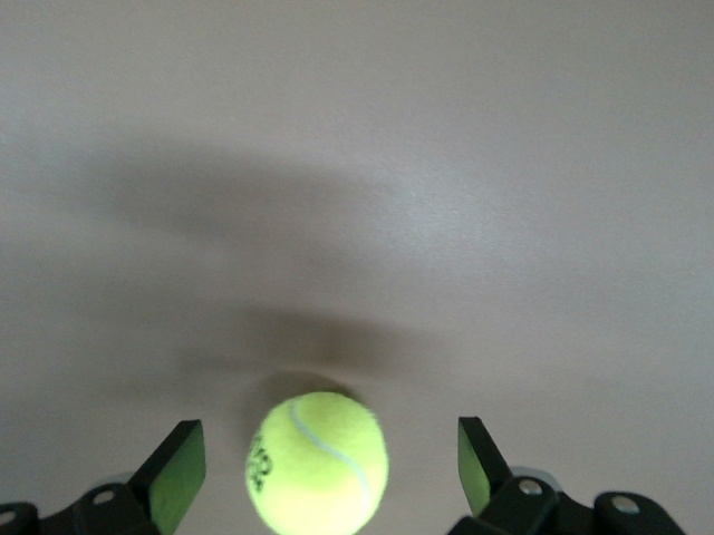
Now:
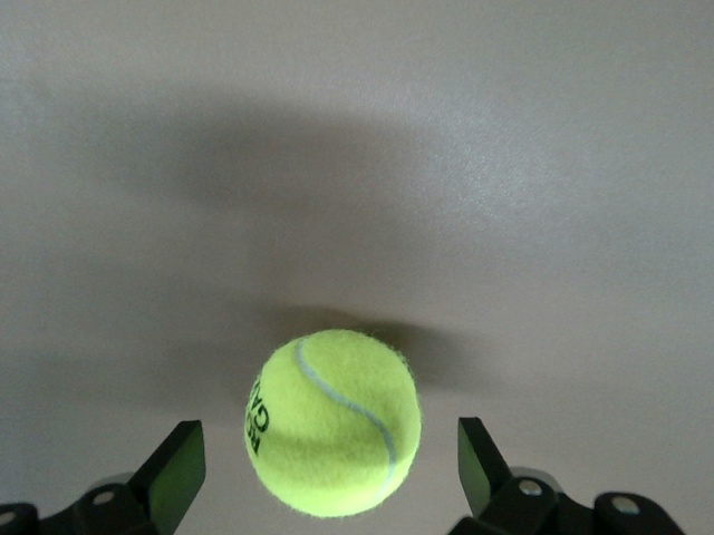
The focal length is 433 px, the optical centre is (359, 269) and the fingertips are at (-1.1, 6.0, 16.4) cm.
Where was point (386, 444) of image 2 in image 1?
[363, 482]
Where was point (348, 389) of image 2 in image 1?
[333, 440]
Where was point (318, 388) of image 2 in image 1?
[309, 440]
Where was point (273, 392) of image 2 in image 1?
[274, 444]
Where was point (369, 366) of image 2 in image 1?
[348, 421]
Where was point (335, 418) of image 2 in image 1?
[323, 463]
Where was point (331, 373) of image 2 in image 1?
[319, 428]
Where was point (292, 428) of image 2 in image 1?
[290, 472]
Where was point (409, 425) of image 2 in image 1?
[380, 466]
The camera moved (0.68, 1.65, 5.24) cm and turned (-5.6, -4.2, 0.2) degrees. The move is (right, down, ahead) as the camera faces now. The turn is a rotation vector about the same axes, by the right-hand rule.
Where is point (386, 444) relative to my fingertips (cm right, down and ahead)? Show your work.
Same point in image 1: (363, 482)
Lens distortion: small, but the shift is too small to rely on once the turn is undone
Depth ≈ 14.7 cm
Right of the camera = (x - centre x) · depth / focal length = (386 - 359) · 14.7 / 433 = 0.9 cm
Down from the camera = (y - centre y) · depth / focal length = (444 - 269) · 14.7 / 433 = 5.9 cm
From the fingertips = (right, down, depth) - fingertips = (0.9, 5.9, 14.7) - (-1.1, 6.0, 16.4) = (2.0, -0.1, -1.7) cm
Between the fingers? yes
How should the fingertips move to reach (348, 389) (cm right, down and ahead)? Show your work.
Same point in image 1: (333, 440)
Lens distortion: small
Corrected for the turn = (333, 440) rotated by (5.6, 4.2, -0.2) degrees = (366, 393)
Shift in x = 366 - 348 = 18 px
Pixels from centre = 366 - 359 = 7 px
Depth = (focal length · move right - pixels from centre · move ahead) / shift = (433 · 0.68 - 7 · 5.24) / 18 = (294.44 - 36.68) / 18 = 257.76 / 18 = 14.3 cm
Right of the camera = (x - centre x) · depth / focal length = (348 - 359) · 14.3 / 433 = -0.4 cm
Down from the camera = (y - centre y) · depth / focal length = (389 - 269) · 14.3 / 433 = 4.0 cm
From the fingertips = (right, down, depth) - fingertips = (-0.4, 4.0, 14.3) - (-1.1, 6.0, 16.4) = (0.7, -2.0, -2.1) cm
Between the fingers? no
